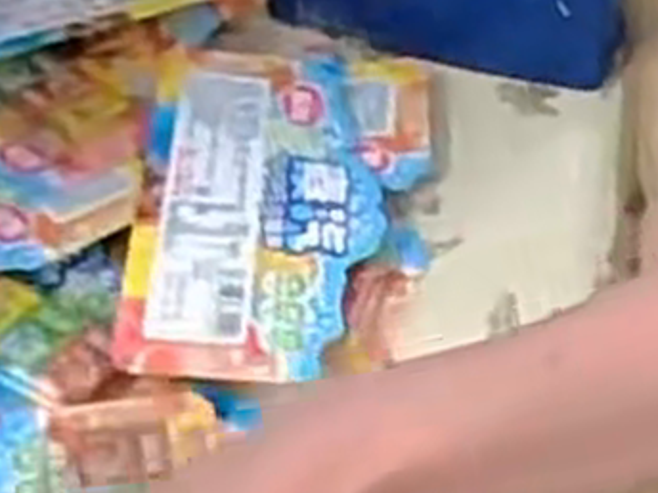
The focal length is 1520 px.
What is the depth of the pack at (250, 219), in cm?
51.0
